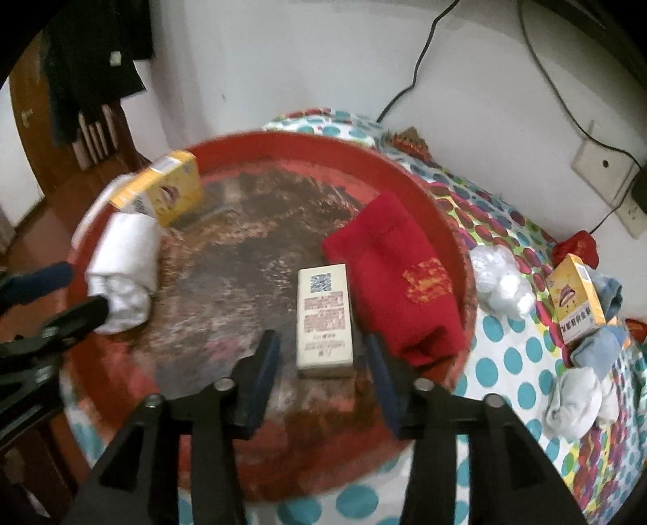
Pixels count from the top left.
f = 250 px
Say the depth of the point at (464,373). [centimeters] 14.6
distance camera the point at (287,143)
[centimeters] 26.1
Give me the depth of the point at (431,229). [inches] 7.7
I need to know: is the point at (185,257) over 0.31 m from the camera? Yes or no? no
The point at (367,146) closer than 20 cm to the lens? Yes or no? no
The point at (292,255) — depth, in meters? 0.194
